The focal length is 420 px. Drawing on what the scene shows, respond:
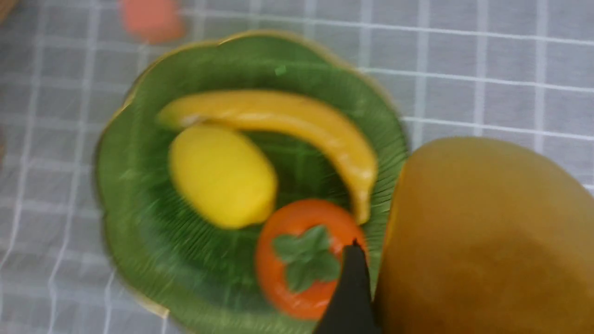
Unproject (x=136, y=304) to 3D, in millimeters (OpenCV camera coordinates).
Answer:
(-144, 111, 359)

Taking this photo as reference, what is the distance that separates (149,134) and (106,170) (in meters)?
0.043

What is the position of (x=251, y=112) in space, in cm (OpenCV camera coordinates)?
(-4.0, -4.5, 30.7)

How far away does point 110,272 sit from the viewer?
1.197ft

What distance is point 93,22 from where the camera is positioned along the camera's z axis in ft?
1.278

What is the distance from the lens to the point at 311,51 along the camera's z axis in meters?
0.332

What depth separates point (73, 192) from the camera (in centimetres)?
37.5

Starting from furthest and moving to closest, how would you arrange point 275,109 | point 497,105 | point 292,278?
point 497,105 → point 275,109 → point 292,278

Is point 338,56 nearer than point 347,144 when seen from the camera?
No

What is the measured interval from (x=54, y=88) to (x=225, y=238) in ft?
0.706

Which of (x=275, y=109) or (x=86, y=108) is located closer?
(x=275, y=109)

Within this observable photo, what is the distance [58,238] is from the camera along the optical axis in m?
0.371

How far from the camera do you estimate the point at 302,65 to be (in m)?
0.336

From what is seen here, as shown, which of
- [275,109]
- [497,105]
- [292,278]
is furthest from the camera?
[497,105]

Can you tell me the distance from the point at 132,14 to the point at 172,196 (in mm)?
156

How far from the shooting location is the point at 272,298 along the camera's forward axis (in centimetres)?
27.7

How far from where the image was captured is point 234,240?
0.336 m

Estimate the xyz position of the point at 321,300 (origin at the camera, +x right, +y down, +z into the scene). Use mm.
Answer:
(10, 79, 265)

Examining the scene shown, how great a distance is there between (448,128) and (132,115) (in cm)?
26.2

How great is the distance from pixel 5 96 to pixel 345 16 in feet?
1.051

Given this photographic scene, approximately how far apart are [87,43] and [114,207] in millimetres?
162

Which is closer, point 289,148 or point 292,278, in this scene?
point 292,278

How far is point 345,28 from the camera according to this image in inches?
14.62
